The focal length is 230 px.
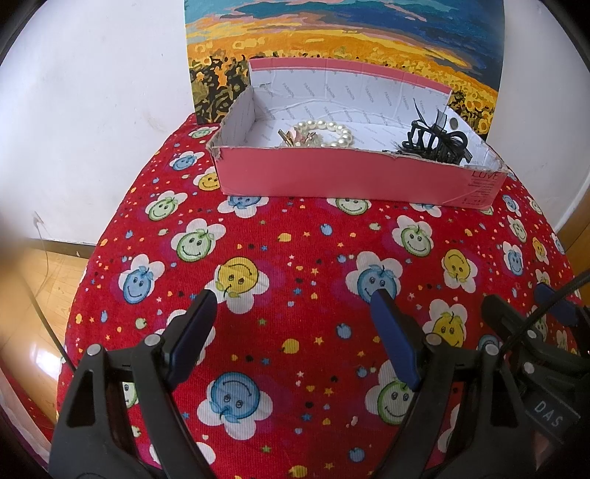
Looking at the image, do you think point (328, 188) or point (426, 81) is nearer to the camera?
point (328, 188)

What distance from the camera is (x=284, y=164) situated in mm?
153

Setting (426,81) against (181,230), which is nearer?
(181,230)

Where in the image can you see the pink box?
(353,181)

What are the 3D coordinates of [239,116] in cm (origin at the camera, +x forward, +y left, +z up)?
(21.3, 5.6, 12.6)

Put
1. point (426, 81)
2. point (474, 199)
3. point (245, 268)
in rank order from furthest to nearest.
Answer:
1. point (426, 81)
2. point (474, 199)
3. point (245, 268)

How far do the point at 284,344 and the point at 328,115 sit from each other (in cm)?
27.8

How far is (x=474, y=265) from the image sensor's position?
0.447 feet

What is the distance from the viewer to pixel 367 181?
15.9cm

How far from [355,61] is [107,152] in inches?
20.65

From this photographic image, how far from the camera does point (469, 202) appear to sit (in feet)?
0.548

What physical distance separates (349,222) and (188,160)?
182 millimetres

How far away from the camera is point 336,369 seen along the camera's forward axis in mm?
102

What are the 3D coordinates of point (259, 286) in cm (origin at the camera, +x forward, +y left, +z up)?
(13.3, 1.9, -3.1)

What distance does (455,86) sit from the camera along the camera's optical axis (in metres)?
0.215

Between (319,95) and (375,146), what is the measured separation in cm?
10.2

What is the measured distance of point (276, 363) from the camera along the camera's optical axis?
0.105 m

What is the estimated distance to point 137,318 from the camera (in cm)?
11.5
